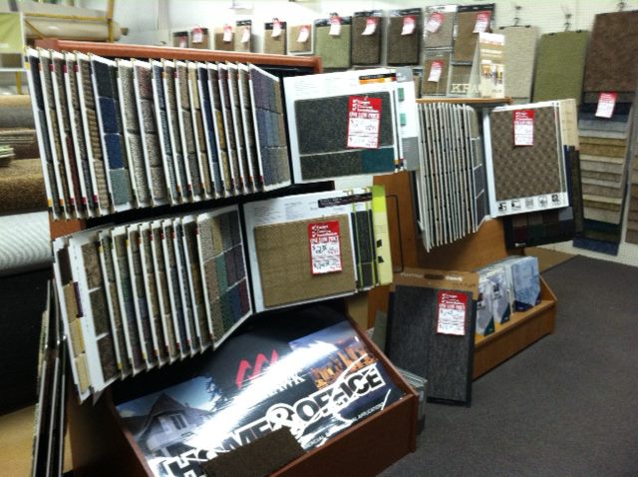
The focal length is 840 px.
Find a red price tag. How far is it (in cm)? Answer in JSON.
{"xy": [324, 246], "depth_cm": 349.4}
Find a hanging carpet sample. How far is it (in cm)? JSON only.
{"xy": [435, 330], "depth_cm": 412.3}
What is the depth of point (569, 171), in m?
4.699
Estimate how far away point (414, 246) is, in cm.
430.3
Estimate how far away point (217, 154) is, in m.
3.141
